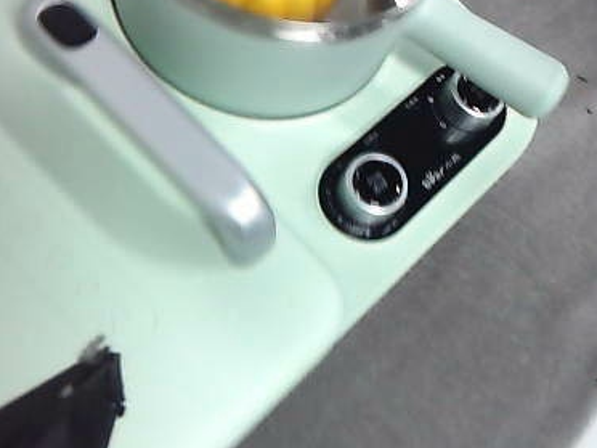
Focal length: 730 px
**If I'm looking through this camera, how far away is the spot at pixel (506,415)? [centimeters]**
41.3 cm

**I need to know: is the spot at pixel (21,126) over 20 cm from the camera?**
yes

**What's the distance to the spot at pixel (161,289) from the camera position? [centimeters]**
31.1 cm

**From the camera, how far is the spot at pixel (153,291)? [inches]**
12.2 in

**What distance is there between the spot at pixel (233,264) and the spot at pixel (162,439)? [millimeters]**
74 mm

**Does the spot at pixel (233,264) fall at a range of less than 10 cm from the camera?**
no

